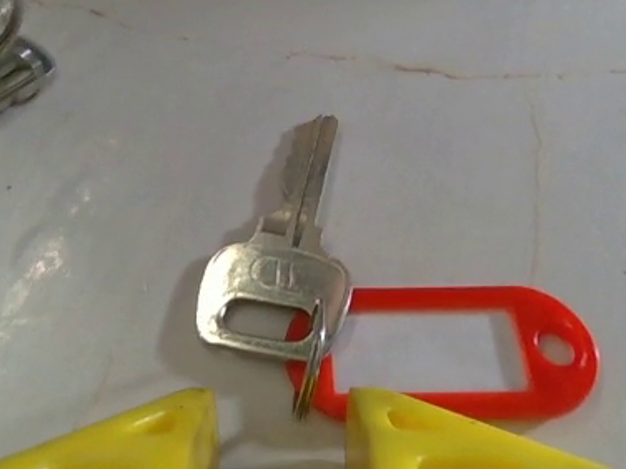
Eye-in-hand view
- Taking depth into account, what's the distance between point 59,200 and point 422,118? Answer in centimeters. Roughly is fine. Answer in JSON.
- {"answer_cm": 7}
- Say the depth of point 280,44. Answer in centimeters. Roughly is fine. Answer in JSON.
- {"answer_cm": 14}
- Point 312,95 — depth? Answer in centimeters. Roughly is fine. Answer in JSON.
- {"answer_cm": 14}
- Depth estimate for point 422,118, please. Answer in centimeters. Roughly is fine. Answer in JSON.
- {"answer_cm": 14}
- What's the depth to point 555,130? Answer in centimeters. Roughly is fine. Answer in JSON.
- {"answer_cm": 14}
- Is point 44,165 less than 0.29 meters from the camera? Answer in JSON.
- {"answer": true}
